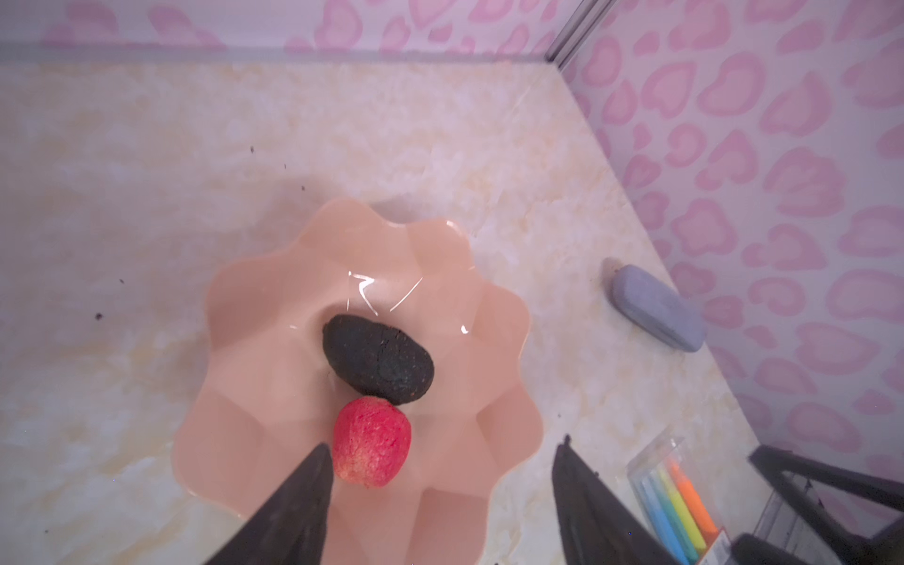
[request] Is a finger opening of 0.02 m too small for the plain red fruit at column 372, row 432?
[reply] yes
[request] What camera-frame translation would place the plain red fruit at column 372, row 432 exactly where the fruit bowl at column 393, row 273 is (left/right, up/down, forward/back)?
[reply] right: 0.003 m, up: 0.101 m and forward: 0.074 m
